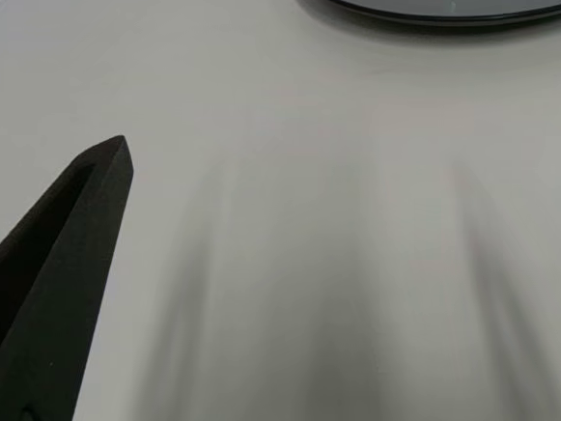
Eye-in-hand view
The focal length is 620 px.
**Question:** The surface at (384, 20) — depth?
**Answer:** It's 14.0 in away.

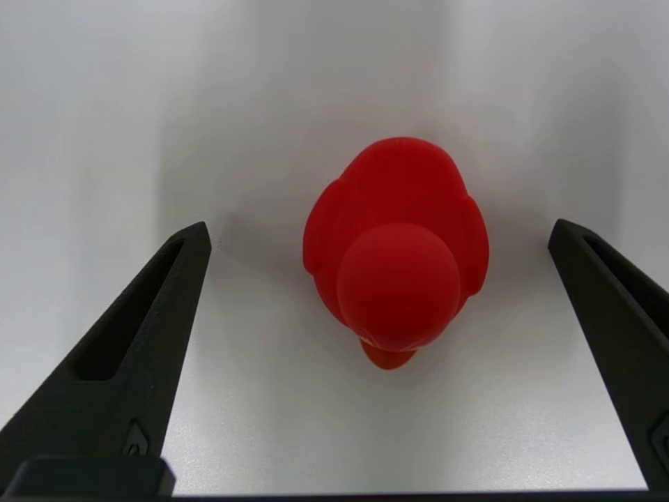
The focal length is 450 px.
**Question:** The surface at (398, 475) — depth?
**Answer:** It's 5.1 in away.

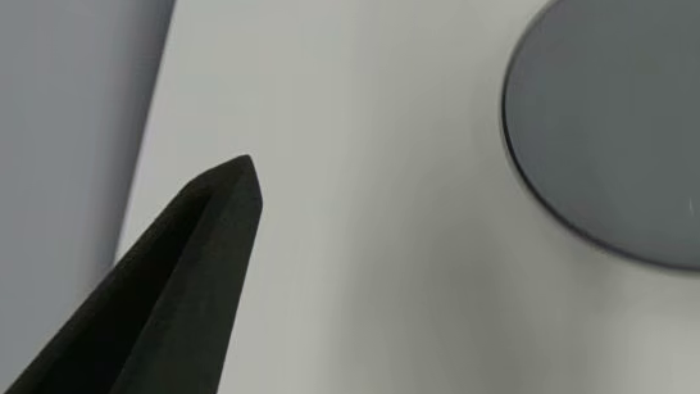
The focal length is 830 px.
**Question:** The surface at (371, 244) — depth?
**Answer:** It's 17.9 in away.

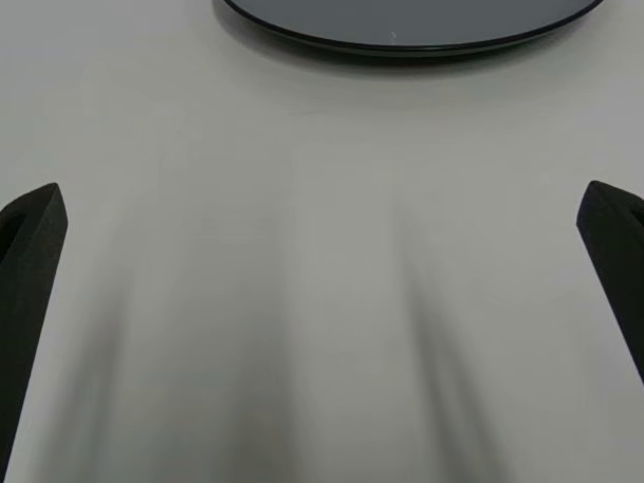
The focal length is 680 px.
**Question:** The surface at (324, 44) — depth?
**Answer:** It's 13.1 in away.

